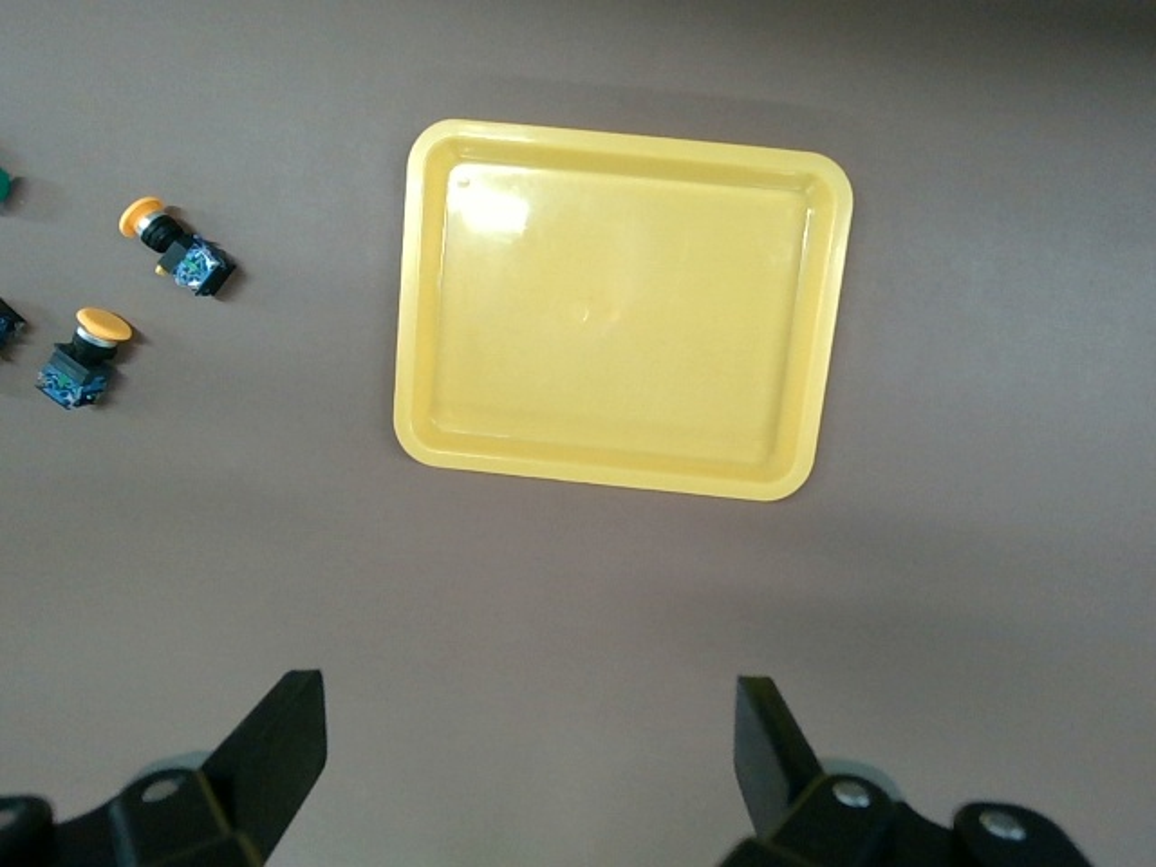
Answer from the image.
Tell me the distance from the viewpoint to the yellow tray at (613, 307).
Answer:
56.2cm
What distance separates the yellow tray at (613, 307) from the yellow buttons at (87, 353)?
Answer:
42.6cm
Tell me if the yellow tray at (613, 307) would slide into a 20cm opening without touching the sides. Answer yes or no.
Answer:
No
